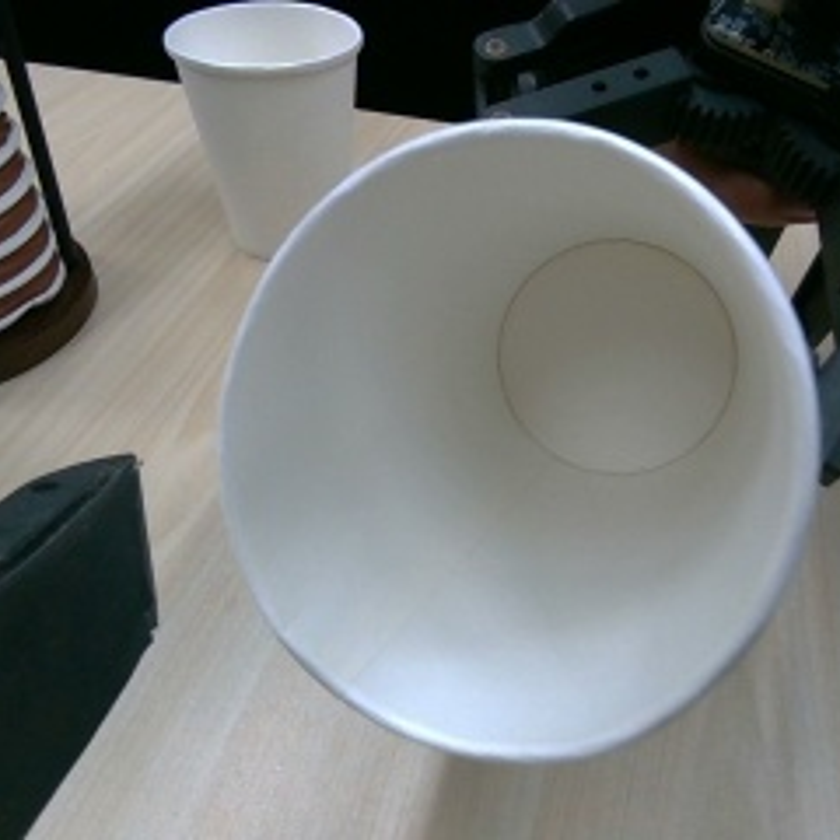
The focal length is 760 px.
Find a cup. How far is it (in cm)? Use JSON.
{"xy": [285, 148], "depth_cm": 30.2}
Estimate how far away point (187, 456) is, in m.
0.264
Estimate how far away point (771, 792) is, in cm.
19.2
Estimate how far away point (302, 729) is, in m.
0.199
